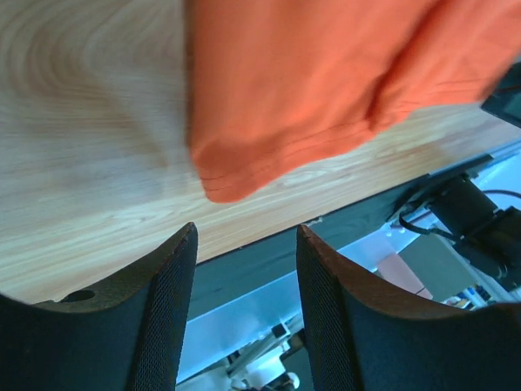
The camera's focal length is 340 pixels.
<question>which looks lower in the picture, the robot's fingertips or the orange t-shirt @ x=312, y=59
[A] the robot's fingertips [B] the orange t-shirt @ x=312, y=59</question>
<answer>[A]</answer>
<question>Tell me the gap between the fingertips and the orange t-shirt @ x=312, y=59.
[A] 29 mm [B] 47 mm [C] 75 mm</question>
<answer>[C]</answer>
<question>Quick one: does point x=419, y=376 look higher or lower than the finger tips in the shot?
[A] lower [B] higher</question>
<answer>[A]</answer>
